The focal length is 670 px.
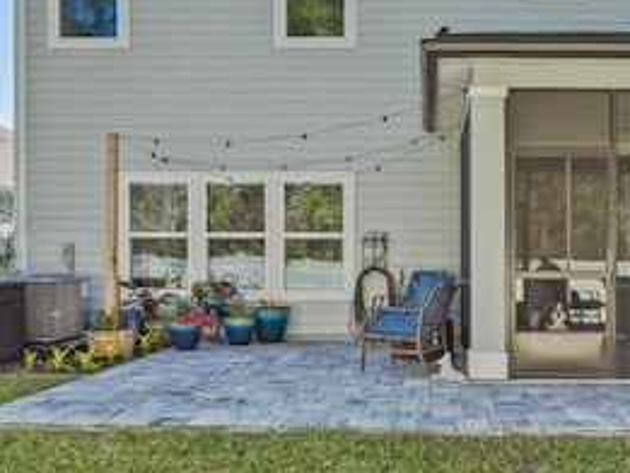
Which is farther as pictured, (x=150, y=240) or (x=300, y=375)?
(x=150, y=240)

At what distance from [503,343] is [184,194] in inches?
198

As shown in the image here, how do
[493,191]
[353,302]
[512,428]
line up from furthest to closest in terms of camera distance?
1. [353,302]
2. [493,191]
3. [512,428]

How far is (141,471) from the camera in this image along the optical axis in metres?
4.04

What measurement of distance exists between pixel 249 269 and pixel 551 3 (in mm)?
5201

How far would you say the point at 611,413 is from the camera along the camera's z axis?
4493 mm

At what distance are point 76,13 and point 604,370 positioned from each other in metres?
7.90

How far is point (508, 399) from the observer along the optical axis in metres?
5.06

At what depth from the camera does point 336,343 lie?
27.5ft

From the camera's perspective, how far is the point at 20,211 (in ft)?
31.2

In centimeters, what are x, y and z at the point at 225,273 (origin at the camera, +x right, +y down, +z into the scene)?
(-106, 48, 906)

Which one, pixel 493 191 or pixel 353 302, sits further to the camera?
pixel 353 302

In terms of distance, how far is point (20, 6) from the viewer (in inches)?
374

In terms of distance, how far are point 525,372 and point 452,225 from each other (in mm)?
2987

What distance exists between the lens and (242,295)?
8.95m

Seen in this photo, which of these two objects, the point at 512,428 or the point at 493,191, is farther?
the point at 493,191

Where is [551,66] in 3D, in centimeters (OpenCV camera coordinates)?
(200, -144, 532)

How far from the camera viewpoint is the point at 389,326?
6.35 meters

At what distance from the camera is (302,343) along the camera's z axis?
843 cm

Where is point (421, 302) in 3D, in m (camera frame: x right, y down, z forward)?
(1.07, 0.65, 6.52)

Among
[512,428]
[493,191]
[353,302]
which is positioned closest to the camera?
[512,428]

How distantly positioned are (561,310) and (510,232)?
0.86 m

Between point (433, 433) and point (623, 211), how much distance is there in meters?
5.04
